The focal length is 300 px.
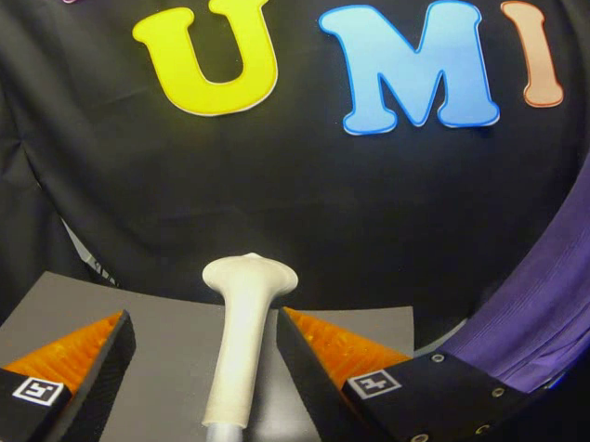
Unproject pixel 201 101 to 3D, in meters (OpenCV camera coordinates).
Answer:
(-0.196, -0.303, 0.600)

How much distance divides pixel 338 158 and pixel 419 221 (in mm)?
279

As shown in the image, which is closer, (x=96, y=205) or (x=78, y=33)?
(x=78, y=33)

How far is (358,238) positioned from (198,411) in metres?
0.599

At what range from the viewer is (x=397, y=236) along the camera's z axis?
75.2cm

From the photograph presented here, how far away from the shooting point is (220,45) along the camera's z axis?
0.522 m

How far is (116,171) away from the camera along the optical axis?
69.1cm

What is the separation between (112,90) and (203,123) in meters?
0.246

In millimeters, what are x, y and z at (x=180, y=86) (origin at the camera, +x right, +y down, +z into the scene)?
(-237, -341, 574)

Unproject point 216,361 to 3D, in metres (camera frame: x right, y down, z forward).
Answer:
(-0.071, 0.174, 0.286)

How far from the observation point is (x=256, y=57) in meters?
0.537

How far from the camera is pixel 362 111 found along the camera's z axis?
58.3 centimetres

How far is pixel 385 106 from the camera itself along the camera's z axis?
0.569 metres

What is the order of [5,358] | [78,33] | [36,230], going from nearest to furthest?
[5,358] → [78,33] → [36,230]

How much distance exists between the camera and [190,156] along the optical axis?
68.0 cm

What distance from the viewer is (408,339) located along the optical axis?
282mm

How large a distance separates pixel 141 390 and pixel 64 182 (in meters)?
0.745

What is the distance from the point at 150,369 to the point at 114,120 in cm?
64.8

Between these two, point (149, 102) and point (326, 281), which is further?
point (326, 281)

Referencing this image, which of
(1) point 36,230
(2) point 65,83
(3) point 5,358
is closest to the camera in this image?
(3) point 5,358

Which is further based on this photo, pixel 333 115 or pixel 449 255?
pixel 449 255

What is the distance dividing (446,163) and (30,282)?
122.2 cm

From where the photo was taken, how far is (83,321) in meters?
0.320
